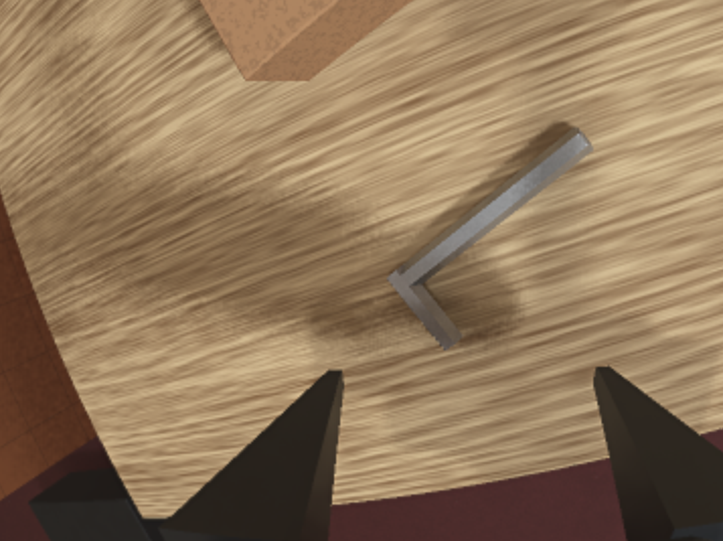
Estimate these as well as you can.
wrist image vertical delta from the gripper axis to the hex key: Up: 2.5 centimeters
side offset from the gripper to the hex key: Right: 0.4 centimeters
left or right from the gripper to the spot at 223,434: Left
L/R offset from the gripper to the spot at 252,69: Left: 5.8 centimeters
